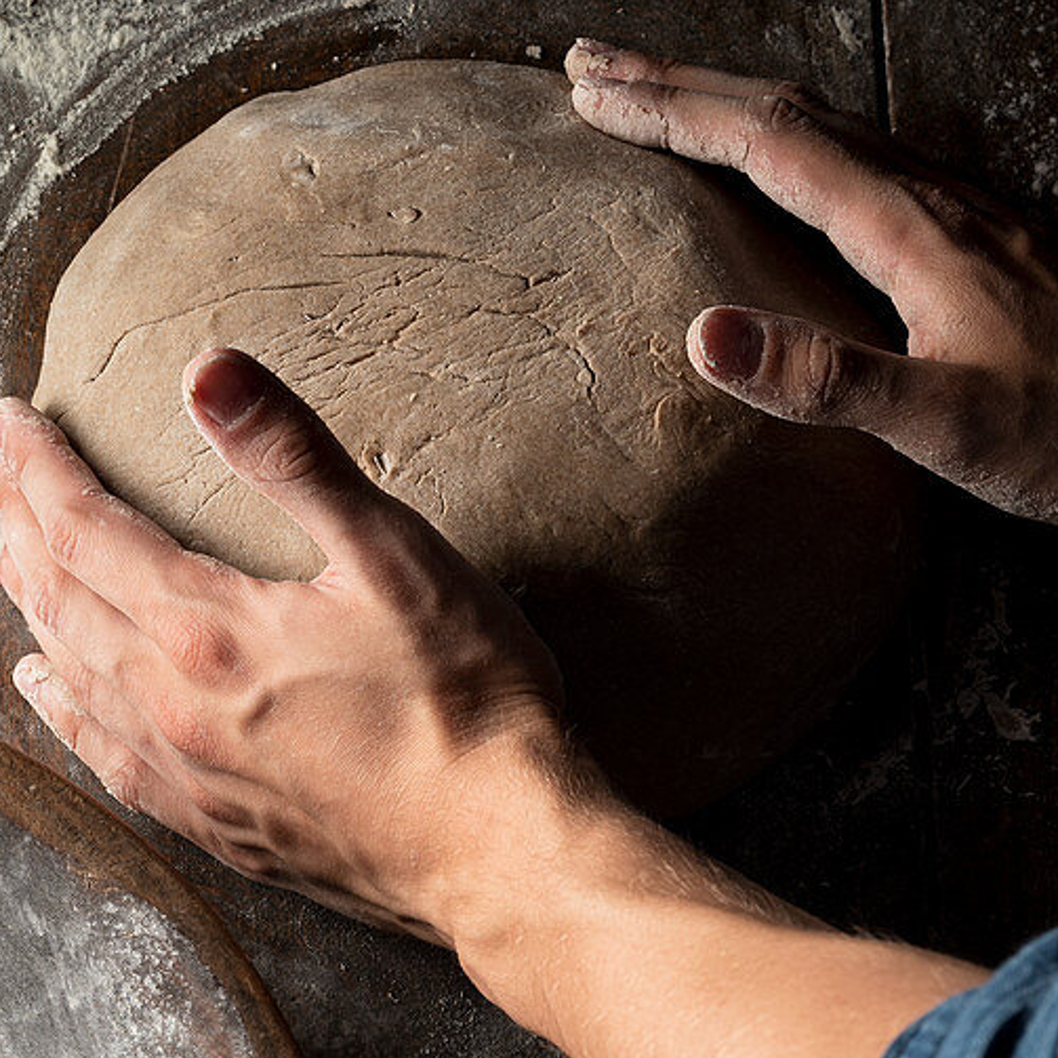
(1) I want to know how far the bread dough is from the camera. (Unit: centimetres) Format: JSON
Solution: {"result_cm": 60.0}
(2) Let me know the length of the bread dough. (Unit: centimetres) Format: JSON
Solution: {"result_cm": 25.0}
